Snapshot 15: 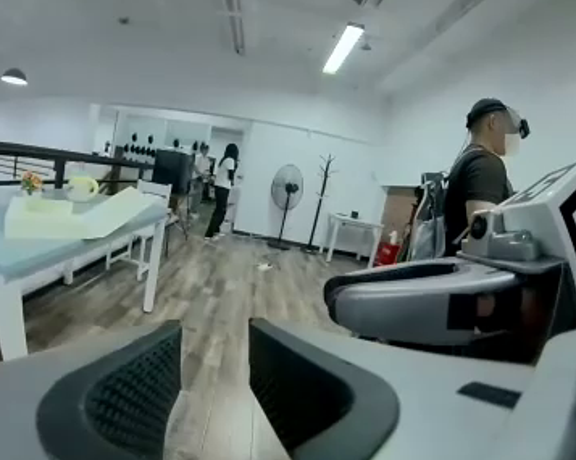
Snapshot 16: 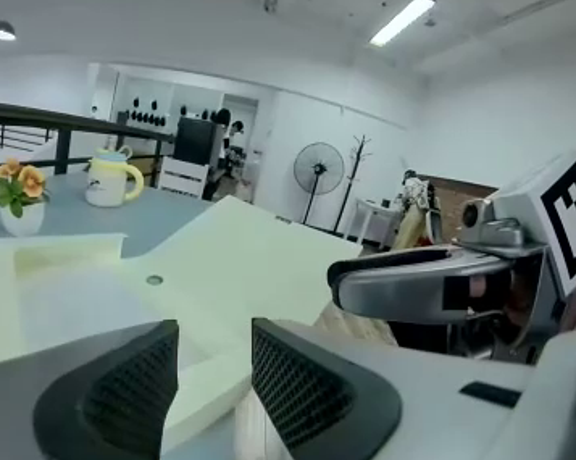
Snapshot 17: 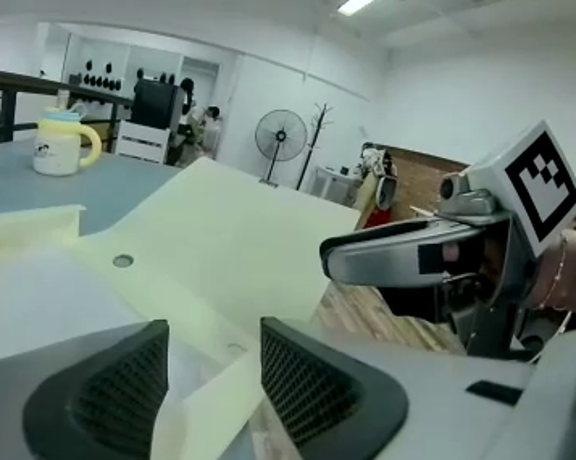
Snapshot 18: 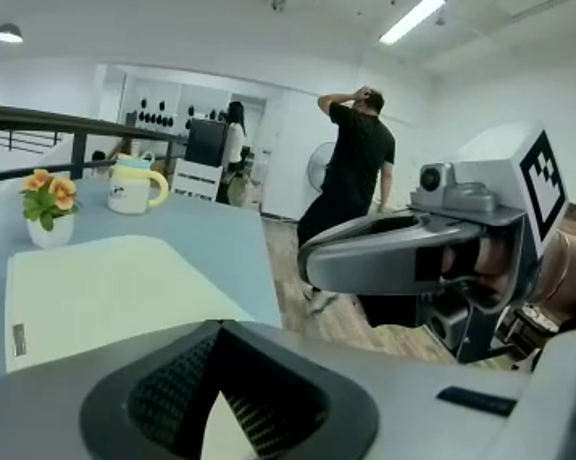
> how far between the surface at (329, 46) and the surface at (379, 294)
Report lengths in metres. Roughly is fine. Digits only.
4.4
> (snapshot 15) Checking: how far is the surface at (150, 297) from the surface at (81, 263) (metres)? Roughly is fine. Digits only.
0.8
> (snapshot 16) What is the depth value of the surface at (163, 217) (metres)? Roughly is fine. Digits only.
0.7
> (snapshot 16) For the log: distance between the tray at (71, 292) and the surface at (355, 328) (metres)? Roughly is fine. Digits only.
1.9
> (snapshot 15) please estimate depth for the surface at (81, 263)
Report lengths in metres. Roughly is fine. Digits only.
1.6
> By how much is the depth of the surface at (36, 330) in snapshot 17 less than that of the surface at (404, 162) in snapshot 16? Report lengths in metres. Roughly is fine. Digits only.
4.0
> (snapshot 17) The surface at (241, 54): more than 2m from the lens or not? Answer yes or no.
yes
